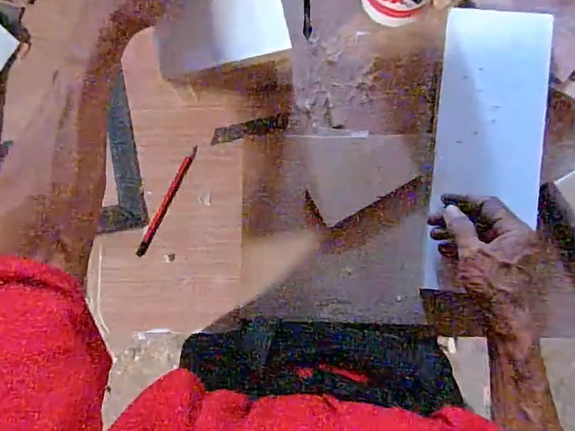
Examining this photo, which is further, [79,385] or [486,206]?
[486,206]

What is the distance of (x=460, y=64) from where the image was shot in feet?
1.767

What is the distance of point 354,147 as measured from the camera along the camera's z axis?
55.8 cm

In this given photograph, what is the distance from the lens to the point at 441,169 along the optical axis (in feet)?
1.753

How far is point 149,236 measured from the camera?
1.824 ft

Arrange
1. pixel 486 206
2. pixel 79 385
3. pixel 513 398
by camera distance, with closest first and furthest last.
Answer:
pixel 79 385
pixel 513 398
pixel 486 206

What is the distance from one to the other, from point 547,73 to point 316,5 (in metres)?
0.260

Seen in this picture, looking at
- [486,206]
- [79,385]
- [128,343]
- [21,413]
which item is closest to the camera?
[21,413]

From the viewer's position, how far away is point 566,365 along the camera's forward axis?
4.026 ft

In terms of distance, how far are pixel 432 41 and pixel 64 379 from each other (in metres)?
0.503

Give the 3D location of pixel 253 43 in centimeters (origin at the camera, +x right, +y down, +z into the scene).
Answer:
(-3.4, -16.5, 48.6)

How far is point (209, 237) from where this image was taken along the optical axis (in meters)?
0.552

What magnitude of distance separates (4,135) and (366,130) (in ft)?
1.387

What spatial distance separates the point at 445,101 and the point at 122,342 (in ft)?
1.439

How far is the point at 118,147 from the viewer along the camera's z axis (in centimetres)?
55.4

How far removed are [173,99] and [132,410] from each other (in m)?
0.360

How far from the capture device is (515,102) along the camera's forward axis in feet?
1.745

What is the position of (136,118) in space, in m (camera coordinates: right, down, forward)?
(-0.172, -0.110, 0.559)

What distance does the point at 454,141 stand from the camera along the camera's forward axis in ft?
1.774

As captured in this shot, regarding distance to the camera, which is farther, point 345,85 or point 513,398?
point 345,85

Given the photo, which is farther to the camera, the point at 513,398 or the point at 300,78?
the point at 300,78

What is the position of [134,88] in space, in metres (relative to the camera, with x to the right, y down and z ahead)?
(-0.173, -0.142, 0.556)

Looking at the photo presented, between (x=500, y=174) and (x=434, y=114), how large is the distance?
0.094m
